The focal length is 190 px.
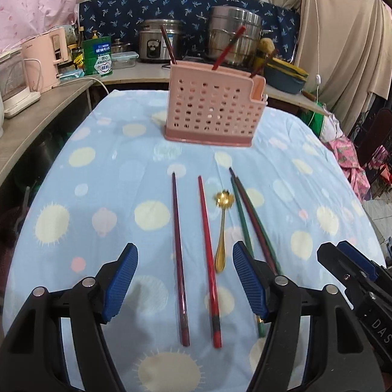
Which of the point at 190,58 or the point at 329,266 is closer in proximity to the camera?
the point at 329,266

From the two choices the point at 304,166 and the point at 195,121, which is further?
the point at 304,166

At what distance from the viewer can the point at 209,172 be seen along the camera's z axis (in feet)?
0.989

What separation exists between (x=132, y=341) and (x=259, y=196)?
26.4 cm

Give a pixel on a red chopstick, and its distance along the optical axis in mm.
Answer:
[207, 250], 215 mm

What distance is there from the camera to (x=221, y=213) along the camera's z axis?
0.843ft

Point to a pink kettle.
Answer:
(45,66)

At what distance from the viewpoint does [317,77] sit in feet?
2.226

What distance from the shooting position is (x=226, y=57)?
703 mm

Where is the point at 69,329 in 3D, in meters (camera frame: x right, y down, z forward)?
(-0.134, 0.146, 0.125)

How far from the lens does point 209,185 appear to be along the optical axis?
0.930ft

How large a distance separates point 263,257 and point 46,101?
656mm

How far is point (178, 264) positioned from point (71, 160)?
0.257 m

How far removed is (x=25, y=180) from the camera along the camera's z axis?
0.406 m

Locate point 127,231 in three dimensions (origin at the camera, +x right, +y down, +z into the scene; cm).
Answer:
(-8.4, 4.4, 21.5)

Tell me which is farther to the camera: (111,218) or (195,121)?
(195,121)

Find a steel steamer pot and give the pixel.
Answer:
[233,28]

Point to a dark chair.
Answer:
(380, 132)

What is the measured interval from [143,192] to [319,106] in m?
0.998

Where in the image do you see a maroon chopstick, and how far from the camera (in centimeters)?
(178,250), 21.1 centimeters

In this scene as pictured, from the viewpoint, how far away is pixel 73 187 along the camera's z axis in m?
0.241

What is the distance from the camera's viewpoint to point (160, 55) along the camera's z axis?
0.720 m

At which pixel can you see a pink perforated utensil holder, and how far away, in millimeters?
(214, 108), 299 millimeters
